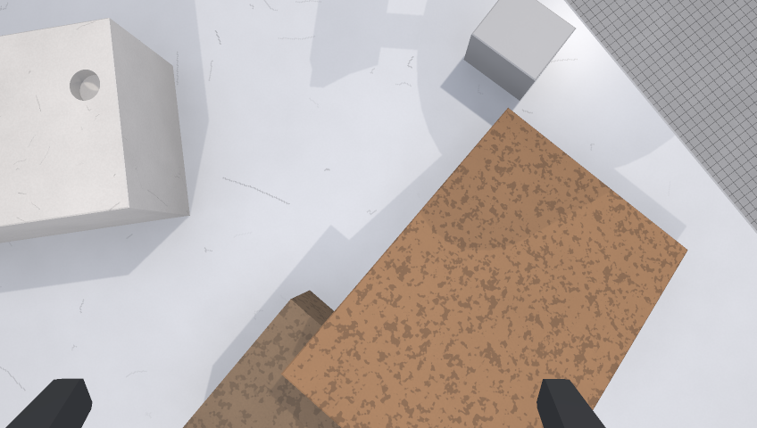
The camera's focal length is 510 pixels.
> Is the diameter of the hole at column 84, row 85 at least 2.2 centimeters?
no
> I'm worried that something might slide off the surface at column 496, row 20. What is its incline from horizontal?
0 degrees
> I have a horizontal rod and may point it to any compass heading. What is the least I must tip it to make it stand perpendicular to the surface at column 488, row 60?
0 degrees
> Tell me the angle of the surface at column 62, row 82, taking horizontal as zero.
0 degrees
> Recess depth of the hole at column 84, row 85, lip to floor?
0.7 centimeters
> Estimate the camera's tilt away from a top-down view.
5 degrees
